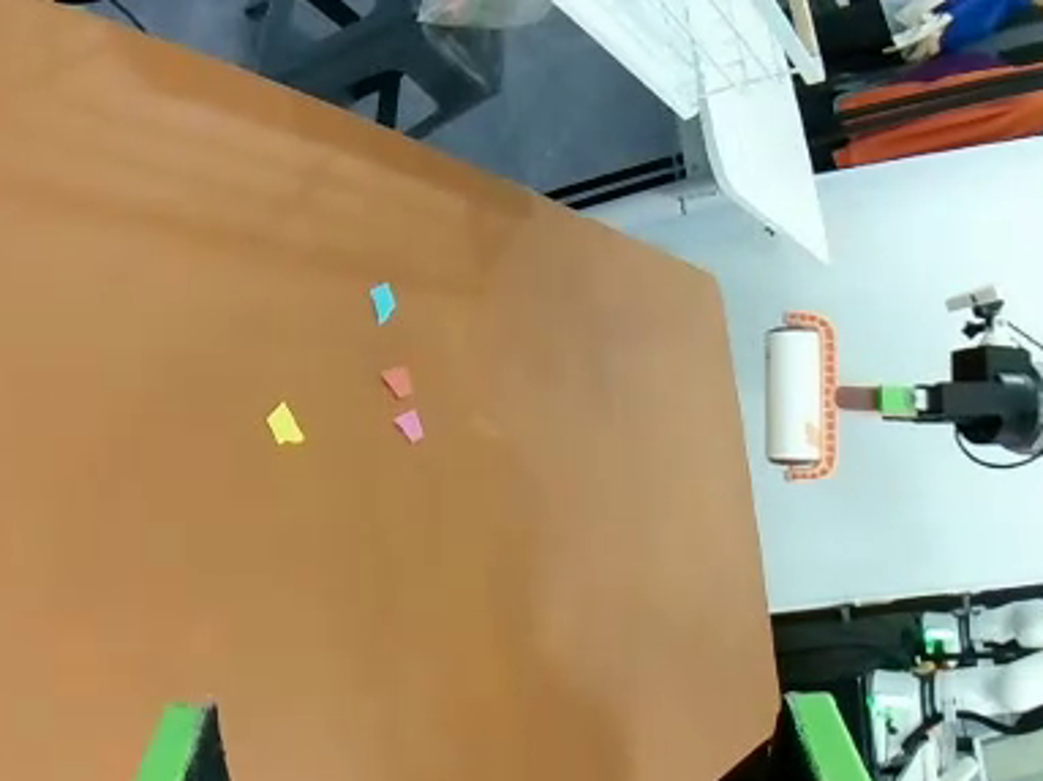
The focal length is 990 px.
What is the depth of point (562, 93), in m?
2.628
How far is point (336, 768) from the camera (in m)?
0.541
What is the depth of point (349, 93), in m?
1.663
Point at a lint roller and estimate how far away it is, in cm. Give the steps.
Location: (801, 346)
Edge pixels: (801, 314), (801, 477)
Size in the image = 477 - 314 = 163 px
Real size ~ 12.9 cm
Depth = focal length * real size / size in the image = 990 * 12.9 / 163 = 78.3 cm
